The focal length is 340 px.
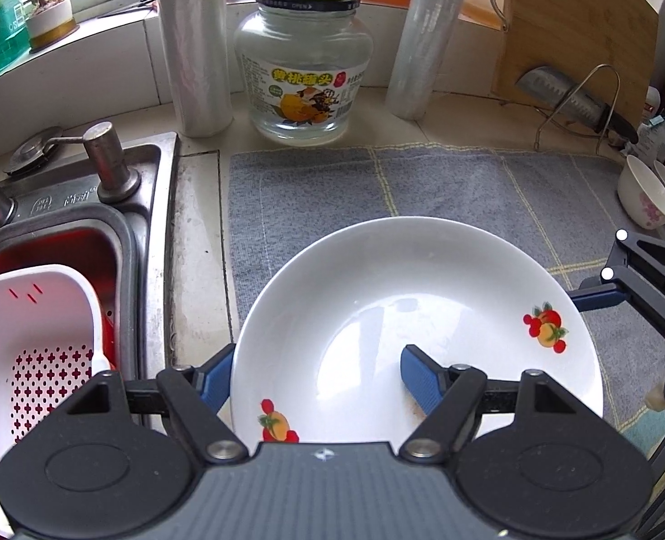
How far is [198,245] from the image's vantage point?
8.82 inches

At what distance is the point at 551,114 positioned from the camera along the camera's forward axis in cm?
32.2

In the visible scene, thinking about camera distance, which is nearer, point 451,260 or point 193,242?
point 451,260

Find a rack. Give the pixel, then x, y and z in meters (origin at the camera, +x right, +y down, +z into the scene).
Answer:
(572, 97), at (0.300, -0.212, 0.298)

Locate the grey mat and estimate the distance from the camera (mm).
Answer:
(373, 183), 269 mm

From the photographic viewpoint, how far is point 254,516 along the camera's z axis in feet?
0.13

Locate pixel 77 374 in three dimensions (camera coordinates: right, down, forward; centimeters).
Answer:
(-21.7, 9.0, 21.7)

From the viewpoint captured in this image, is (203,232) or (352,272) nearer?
(352,272)

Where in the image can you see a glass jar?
(303, 70)

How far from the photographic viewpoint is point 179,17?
0.594 ft

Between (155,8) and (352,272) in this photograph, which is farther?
(155,8)

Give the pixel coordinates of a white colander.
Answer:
(25, 337)

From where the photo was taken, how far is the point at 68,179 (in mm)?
248

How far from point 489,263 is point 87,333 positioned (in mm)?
303

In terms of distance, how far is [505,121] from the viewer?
14.49 inches

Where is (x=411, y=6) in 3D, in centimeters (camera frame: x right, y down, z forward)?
(7.5, -24.4, 23.5)

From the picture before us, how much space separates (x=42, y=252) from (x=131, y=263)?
0.11m

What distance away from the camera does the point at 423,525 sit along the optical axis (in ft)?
0.13

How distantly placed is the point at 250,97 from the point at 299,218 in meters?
0.12

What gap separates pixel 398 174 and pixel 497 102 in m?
0.27

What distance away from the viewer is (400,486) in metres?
0.05
